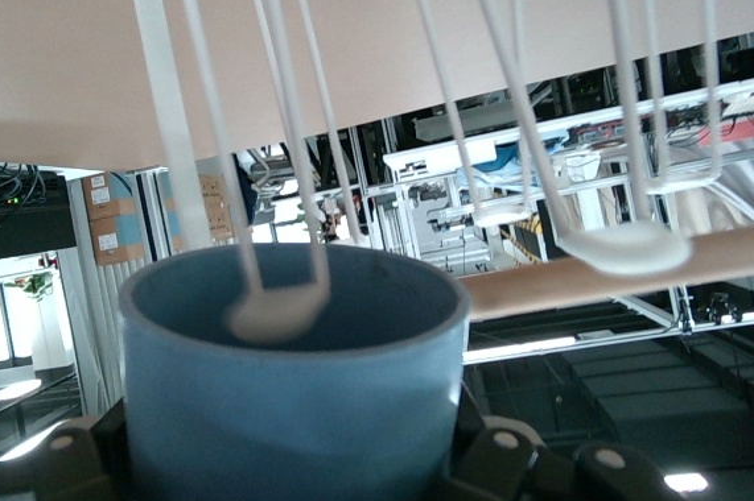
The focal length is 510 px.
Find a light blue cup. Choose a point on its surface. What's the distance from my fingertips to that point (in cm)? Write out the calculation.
Where the fingertips would meet: at (303, 396), depth: about 16.4 cm
Light blue cup: at (333, 421), depth: about 8.3 cm
Forward = object depth - fingertip depth = 8.3 - 16.4 = -8.1 cm
Right of the fingertips: about 1.0 cm
Down from the fingertips: about -2.7 cm
Total distance = sqrt(forward^2 + right^2 + down^2) = sqrt((-8.1)^2 + 1.0^2 + (-2.7)^2) = 8.6 cm
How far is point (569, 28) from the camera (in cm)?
51.2
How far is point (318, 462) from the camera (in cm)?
8.4
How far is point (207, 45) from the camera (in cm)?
37.1
